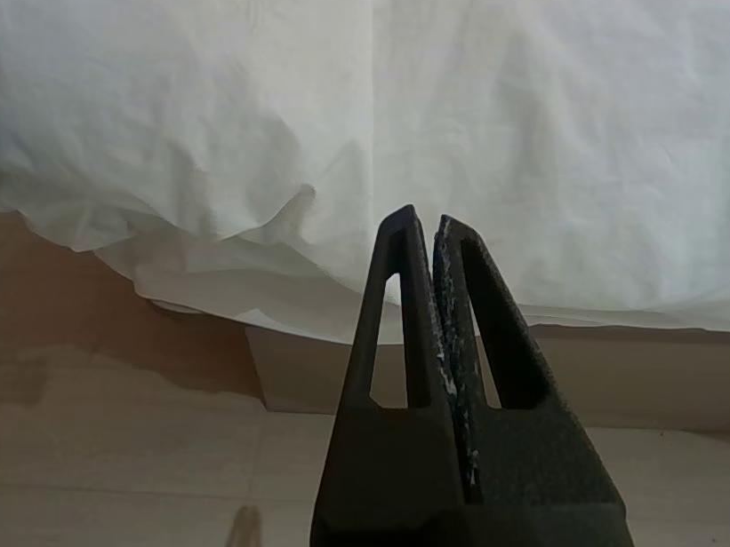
**In terms of distance to the camera, which is greater: the surface at x=685, y=30 or the floor at x=42, y=434? Answer in a sentence.**
The floor at x=42, y=434 is the farther one.

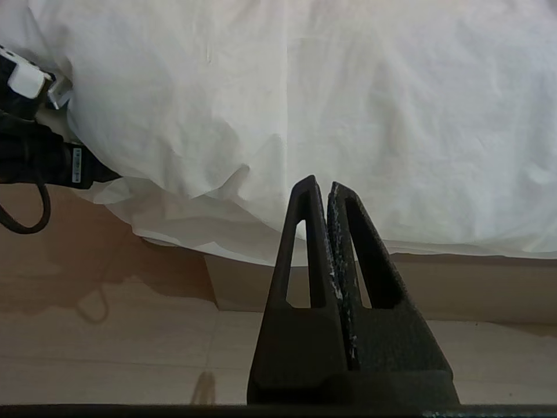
**In terms of distance to the camera, which is greater: the surface at x=202, y=198 or the duvet at x=390, y=115? Answer in a sentence.**
The surface at x=202, y=198 is the farther one.

